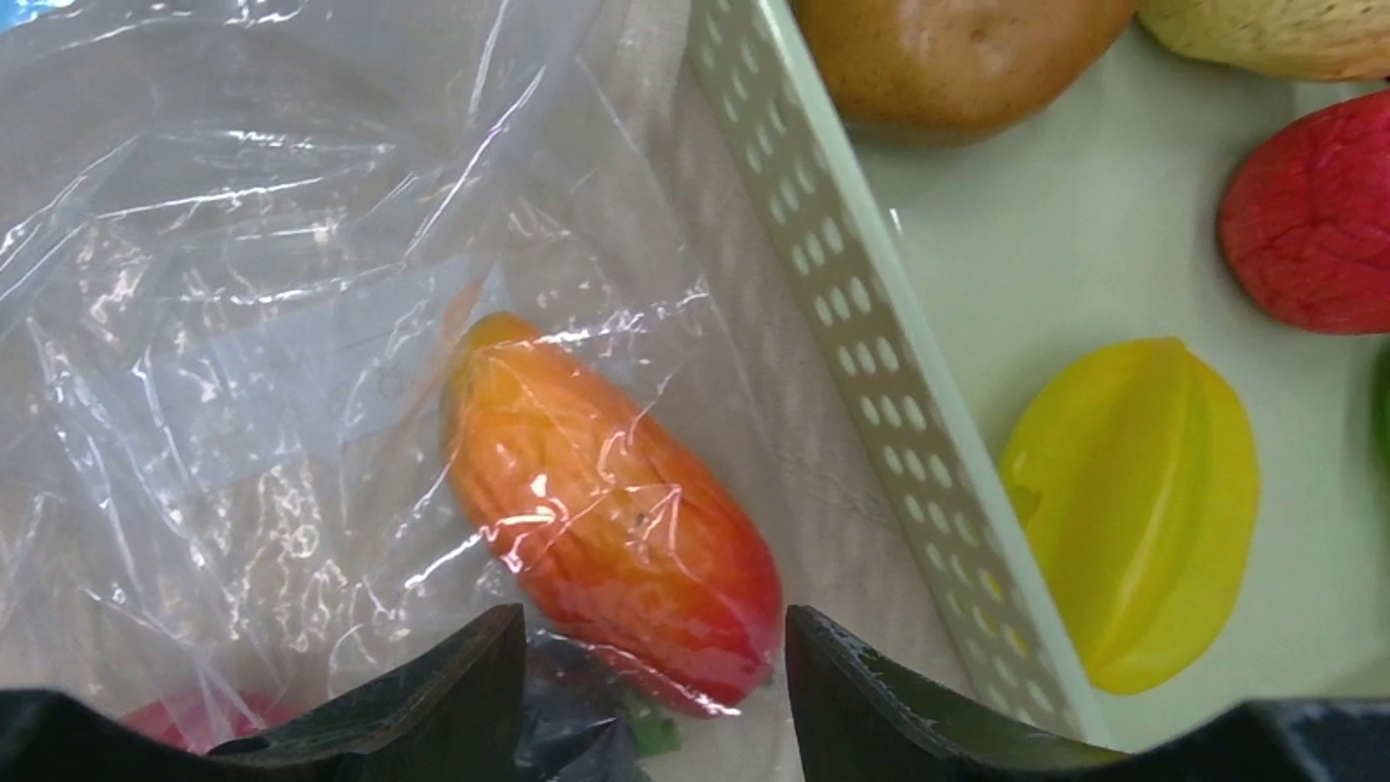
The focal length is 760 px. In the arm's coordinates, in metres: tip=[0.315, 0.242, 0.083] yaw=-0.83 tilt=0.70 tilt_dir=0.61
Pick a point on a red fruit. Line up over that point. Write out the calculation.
Red fruit: at (1305, 207)
Going straight down, the gripper lands at: (643, 581)
Offset right in the image ≈ 0.181 m
Offset up in the image ≈ 0.091 m
Image right, in the arm's axes = (cos(yaw), sin(yaw)) = (cos(-0.83), sin(-0.83)) = (0.675, -0.738)
Image up, in the arm's axes = (-sin(yaw), cos(yaw)) = (0.738, 0.675)
Move = offset right · image right + offset up · image up = 0.181 · (0.675, -0.738) + 0.091 · (0.738, 0.675) = (0.189, -0.072) m
New position = tip + move = (0.315, 0.242) + (0.189, -0.072) = (0.504, 0.170) m
Length of the move = √(0.189² + (-0.072)²) = 0.202 m
Lined up before the move (within 0.02 m)? 0.202 ≥ 0.02, so no
